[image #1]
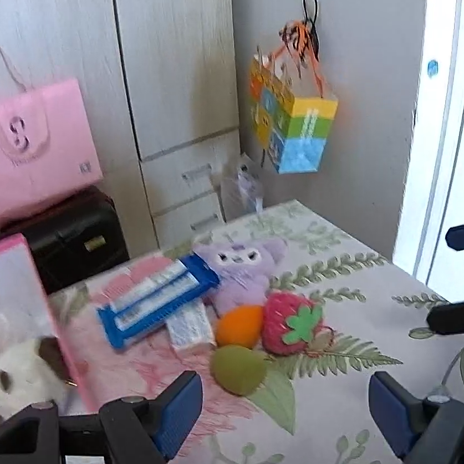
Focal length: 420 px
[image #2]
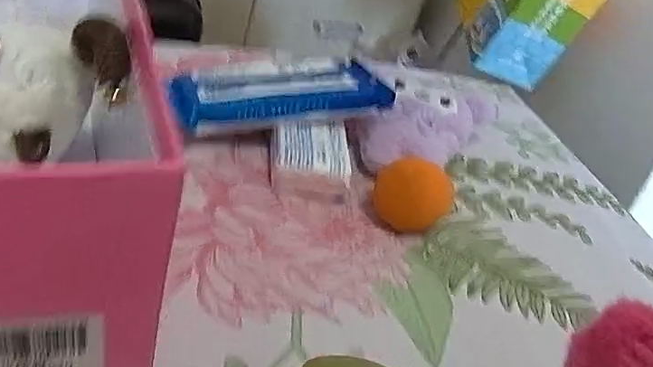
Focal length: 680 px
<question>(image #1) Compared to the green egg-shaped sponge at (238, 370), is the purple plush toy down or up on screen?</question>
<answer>up</answer>
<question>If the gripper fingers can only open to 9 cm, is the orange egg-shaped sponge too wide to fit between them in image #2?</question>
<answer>nope</answer>
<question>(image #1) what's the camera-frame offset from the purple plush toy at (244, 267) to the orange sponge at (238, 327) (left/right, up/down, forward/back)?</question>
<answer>left 0.0 cm, down 5.7 cm, back 6.0 cm</answer>
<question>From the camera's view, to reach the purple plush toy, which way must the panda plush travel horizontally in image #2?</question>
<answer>right</answer>
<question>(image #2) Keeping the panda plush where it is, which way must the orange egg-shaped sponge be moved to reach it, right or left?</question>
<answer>left</answer>
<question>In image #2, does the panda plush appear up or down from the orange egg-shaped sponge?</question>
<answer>up</answer>
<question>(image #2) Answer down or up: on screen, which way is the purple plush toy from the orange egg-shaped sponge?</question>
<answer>up</answer>
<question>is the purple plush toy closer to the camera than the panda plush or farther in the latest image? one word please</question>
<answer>farther</answer>
